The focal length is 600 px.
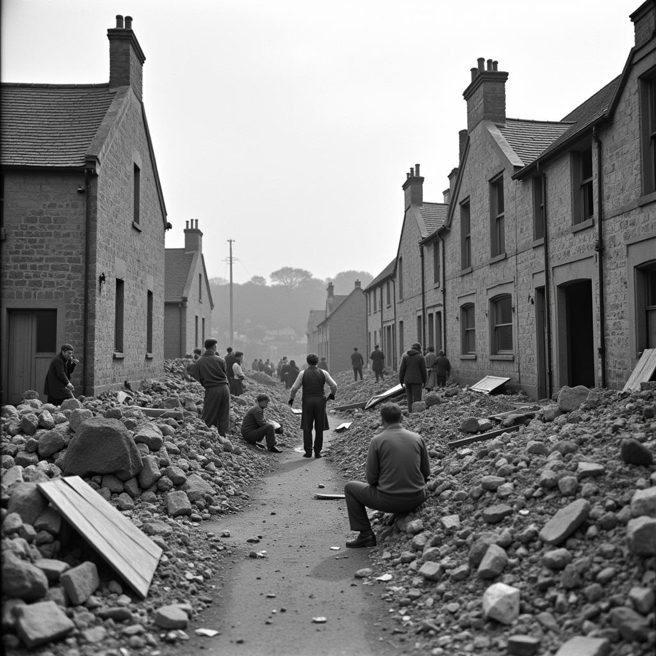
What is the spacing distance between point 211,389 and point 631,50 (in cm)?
955

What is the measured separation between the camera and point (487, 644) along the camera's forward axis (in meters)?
4.04

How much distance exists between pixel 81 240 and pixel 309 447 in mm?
6593

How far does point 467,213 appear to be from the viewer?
62.4 feet

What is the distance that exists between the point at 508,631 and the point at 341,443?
9479 mm

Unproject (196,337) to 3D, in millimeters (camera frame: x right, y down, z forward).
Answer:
(-6900, 489, 31453)

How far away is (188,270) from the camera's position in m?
31.1

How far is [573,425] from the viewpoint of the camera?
757 centimetres

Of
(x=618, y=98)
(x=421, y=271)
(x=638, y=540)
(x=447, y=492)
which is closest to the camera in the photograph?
(x=638, y=540)

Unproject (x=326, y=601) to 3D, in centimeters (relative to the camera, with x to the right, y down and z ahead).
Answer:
(-1, 234, 510)

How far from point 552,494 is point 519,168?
10960 millimetres

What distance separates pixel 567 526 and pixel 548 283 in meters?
9.33

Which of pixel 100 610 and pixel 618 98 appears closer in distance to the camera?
pixel 100 610

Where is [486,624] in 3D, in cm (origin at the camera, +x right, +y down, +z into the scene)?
(114, 213, 429)

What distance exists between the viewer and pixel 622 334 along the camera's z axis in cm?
1044

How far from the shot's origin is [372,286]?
35969 millimetres

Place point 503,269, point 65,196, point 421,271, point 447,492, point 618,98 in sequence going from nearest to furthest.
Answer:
1. point 447,492
2. point 618,98
3. point 65,196
4. point 503,269
5. point 421,271

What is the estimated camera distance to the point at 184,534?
6344mm

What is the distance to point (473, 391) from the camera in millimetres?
15531

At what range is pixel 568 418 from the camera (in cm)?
808

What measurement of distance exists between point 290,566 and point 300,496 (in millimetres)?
2972

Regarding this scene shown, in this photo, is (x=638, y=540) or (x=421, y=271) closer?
(x=638, y=540)

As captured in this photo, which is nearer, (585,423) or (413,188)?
(585,423)
